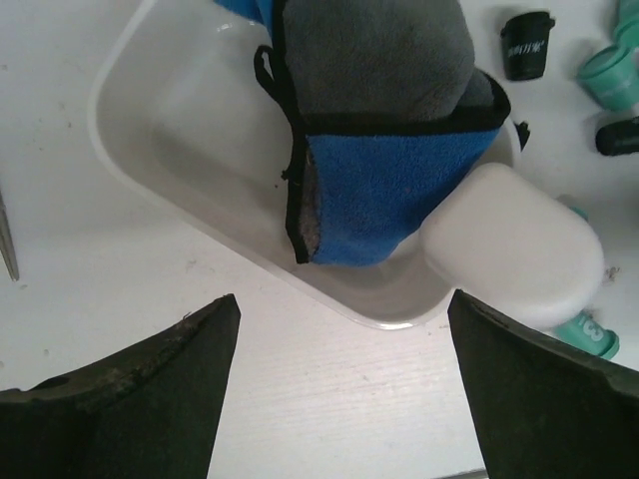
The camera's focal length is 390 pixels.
Question: The spot at column 406, row 127 is less than 0.3 metres from camera, true? Reply YES or NO.
Answer: YES

Question: Work out how far the spot at column 218, row 73 is from the spot at column 320, row 135. Give it in m. Just the number.
Answer: 0.109

Question: How far are the spot at column 406, row 127 and the spot at column 430, row 283 from each other in m? Just the number.
Answer: 0.104

Question: What distance is the spot at column 522, row 62 from the camera at in m? Just the number.
Answer: 0.290

